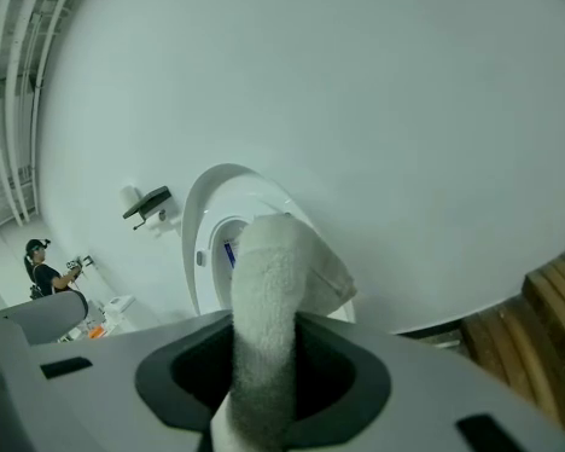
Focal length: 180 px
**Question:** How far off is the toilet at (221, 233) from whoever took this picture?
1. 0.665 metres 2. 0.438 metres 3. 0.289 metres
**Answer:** 2.

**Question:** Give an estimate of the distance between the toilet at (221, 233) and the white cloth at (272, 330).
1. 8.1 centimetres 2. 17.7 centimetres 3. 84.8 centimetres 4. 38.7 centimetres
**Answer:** 4.

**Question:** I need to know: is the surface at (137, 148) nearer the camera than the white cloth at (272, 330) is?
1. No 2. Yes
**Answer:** 1.

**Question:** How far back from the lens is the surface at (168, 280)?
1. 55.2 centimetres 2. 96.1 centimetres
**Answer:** 2.

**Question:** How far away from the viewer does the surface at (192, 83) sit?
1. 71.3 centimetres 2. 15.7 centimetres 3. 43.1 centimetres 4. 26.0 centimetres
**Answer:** 3.

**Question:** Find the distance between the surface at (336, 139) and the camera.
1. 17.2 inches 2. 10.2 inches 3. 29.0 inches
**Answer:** 1.

